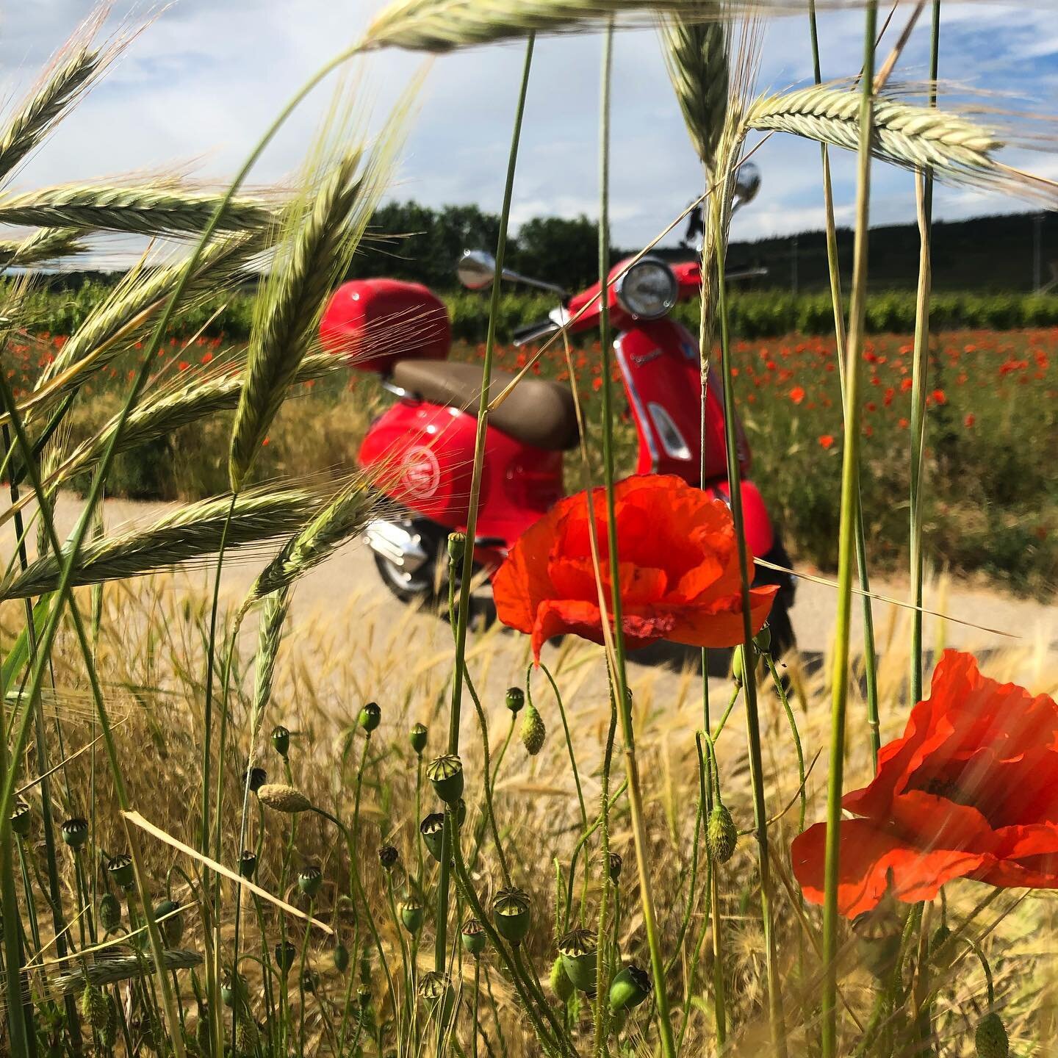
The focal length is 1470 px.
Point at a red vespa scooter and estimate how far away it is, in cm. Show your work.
Position in the image: (530, 420)
Endpoints: (375, 420), (743, 433)
Size in the image = sqrt((743 - 375)^2 + (433 - 420)^2) = 368 px
Actual size: about 117.1 cm
Depth = focal length * actual size / size in the image = 1470 * 117.1 / 368 = 467.8 cm
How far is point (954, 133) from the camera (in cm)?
157.8
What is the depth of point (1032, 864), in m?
1.673
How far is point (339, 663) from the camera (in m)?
3.220
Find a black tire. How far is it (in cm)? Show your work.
Position in the image: (781, 599)
Endpoints: (776, 535), (782, 656)
Size in the image = sqrt((782 - 776)^2 + (656 - 535)^2) = 121 px
Actual size: about 35.8 cm
Depth = focal length * actual size / size in the image = 1470 * 35.8 / 121 = 434.9 cm
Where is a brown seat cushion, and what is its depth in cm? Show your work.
Position in the image: (517, 411)
Endpoints: (397, 366), (574, 425)
Size in the image = sqrt((574 - 397)^2 + (425 - 366)^2) = 187 px
Actual size: about 59.3 cm
Depth = focal length * actual size / size in the image = 1470 * 59.3 / 187 = 466.2 cm
